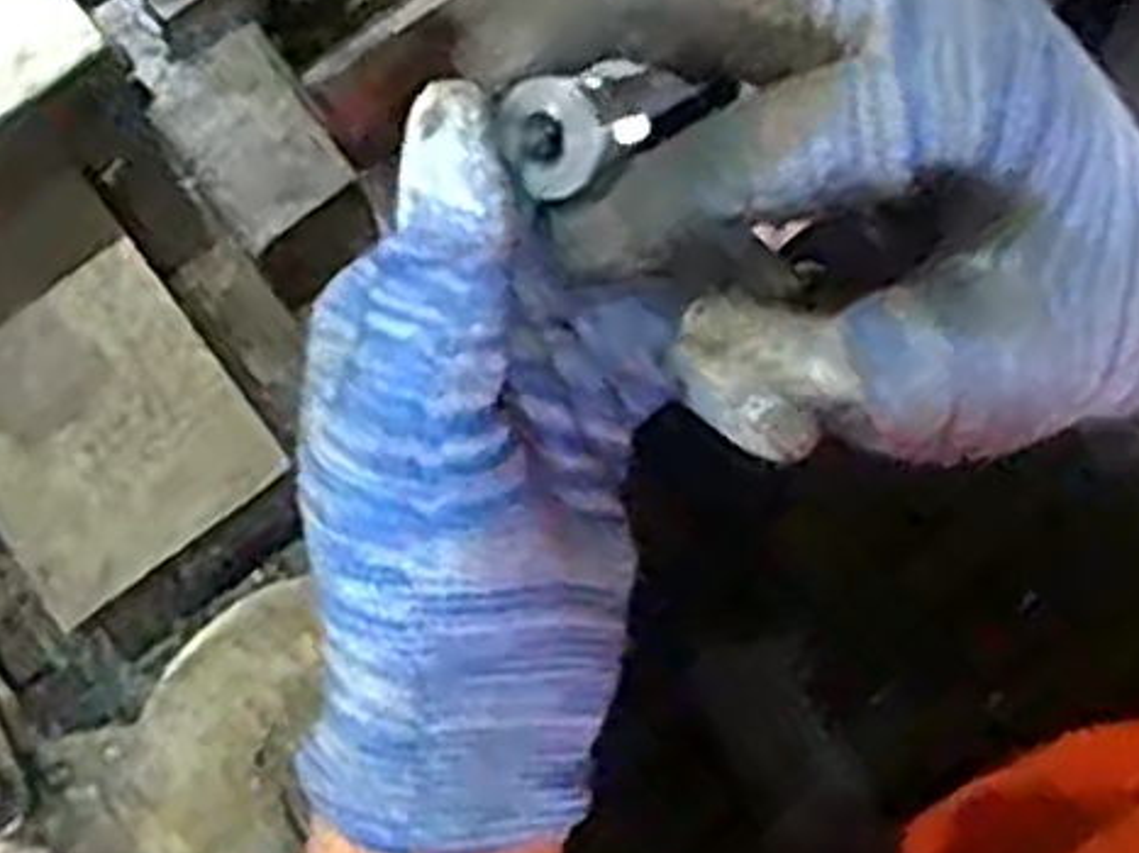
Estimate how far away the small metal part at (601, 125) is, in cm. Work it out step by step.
Edges: (535, 205), (729, 83)
True span ≈ 4.0 cm
Span in the image = √((729 - 535)² + (205 - 83)²) = 229 px
Focal length ≈ 1710 px
Depth = focal length · true span / span in the image = 1710 · 4.0 / 229 = 29.9 cm
